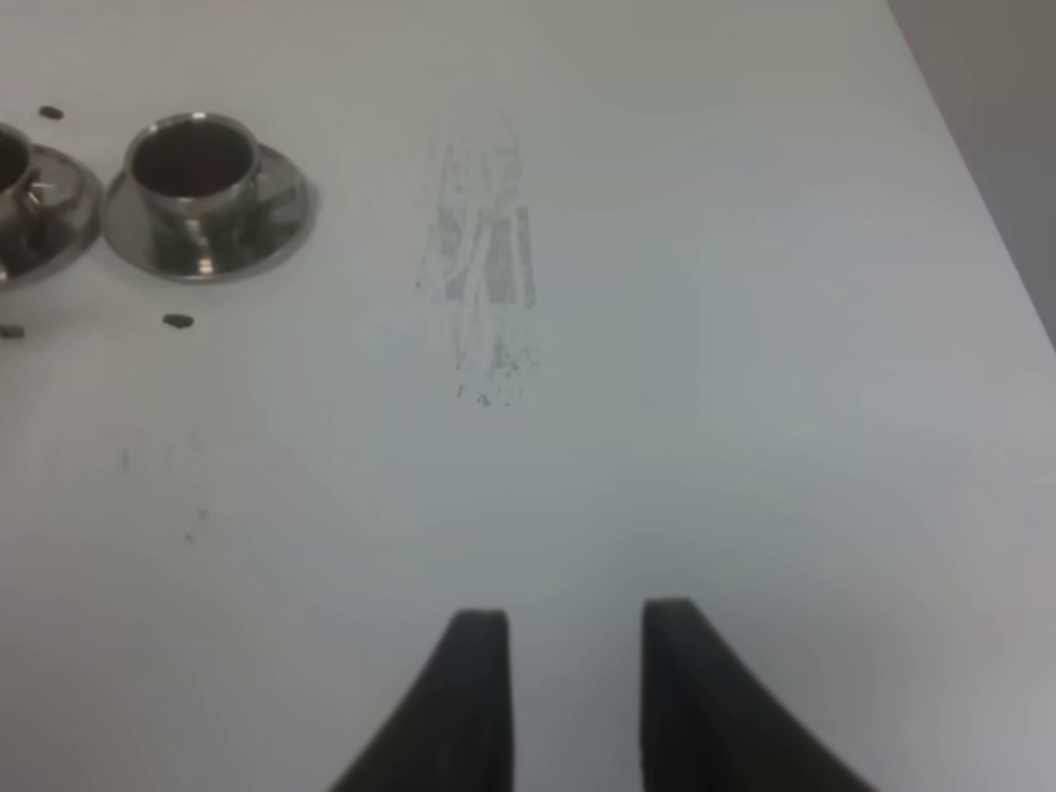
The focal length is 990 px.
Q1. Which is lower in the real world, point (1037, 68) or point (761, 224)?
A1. Point (761, 224)

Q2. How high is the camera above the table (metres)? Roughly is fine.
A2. 0.35m

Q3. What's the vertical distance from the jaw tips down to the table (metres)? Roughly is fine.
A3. 0.23m

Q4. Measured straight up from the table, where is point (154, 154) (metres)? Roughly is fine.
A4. 0.04m

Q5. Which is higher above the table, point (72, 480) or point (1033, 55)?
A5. Point (1033, 55)

